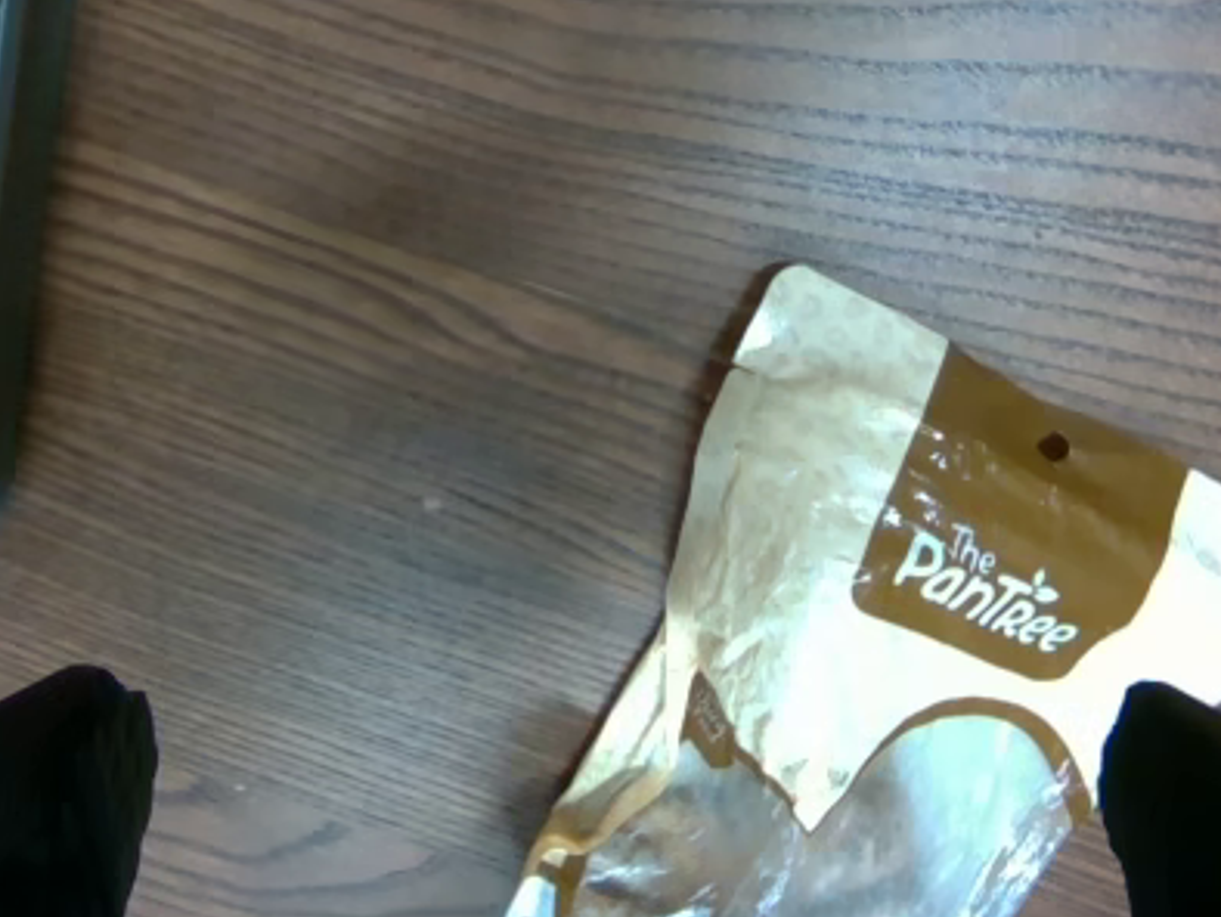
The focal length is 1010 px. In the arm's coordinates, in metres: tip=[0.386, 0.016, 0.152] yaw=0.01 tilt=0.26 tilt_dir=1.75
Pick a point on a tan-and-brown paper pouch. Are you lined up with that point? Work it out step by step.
Tan-and-brown paper pouch: at (959, 565)
Spot straight below the gripper: (638, 384)
Gap right in the picture ≈ 0.074 m
Gap up in the picture ≈ -0.035 m
Picture right, in the arm's axes = (cos(yaw), sin(yaw)) = (cos(0.01), sin(0.01)) = (1.000, 0.010)
Picture up, in the arm's axes = (-sin(yaw), cos(yaw)) = (-0.010, 1.000)
Move = gap right * picture right + gap up * picture up = 0.074 * (1.000, 0.010) + (-0.035) * (-0.010, 1.000) = (0.074, -0.034) m
New position = tip + move = (0.386, 0.016) + (0.074, -0.034) = (0.460, -0.018) m
Distance to move = sqrt(0.074^2 + (-0.034)^2) = 0.081 m
Lined up (within 0.02 m)? 0.081 >= 0.02, so no
